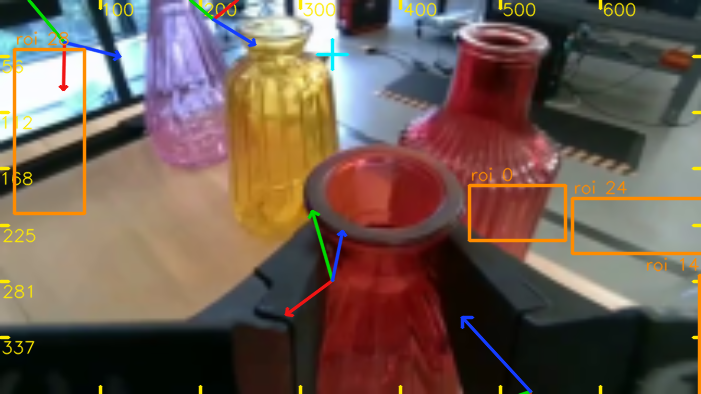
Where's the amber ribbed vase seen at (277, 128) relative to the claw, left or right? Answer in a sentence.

In this image, the amber ribbed vase seen at (277, 128) sits on the gripper's left.

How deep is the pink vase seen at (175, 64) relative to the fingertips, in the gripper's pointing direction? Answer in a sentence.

The pink vase seen at (175, 64) lies ahead of the gripper tips, along the gripper axis, by 0.170 meters.

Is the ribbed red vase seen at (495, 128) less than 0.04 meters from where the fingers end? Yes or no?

No.

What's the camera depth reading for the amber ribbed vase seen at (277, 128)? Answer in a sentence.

The amber ribbed vase seen at (277, 128) appears at a camera distance of 0.195 meters.

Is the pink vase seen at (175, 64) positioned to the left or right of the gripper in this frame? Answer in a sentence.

The pink vase seen at (175, 64) lies to the gripper's left.

